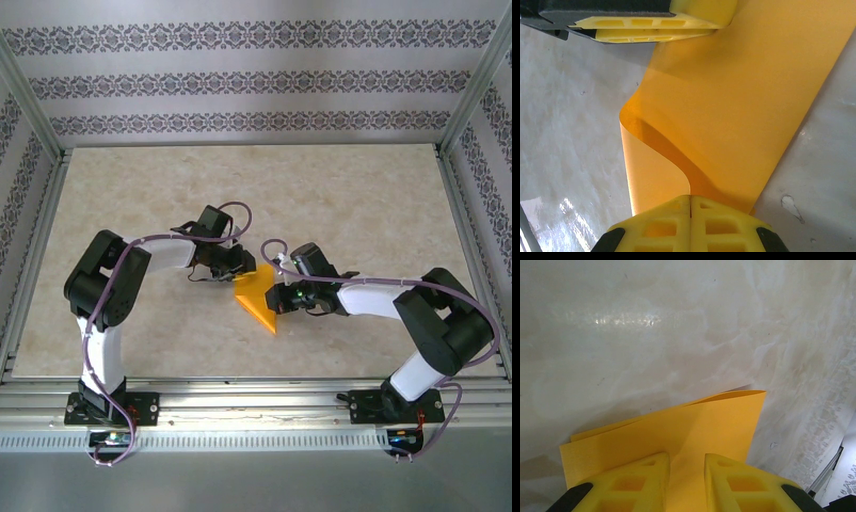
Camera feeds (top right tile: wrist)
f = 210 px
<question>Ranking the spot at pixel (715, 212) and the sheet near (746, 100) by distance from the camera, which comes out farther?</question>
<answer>The sheet near (746, 100)</answer>
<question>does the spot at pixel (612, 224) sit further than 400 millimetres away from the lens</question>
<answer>No</answer>
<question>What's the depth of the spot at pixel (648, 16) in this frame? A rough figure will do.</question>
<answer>6 centimetres</answer>
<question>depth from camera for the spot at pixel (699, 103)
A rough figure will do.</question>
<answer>11 centimetres</answer>
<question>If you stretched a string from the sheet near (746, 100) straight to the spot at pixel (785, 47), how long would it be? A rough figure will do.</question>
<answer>3 centimetres</answer>
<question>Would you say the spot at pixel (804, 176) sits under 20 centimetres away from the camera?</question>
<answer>Yes</answer>
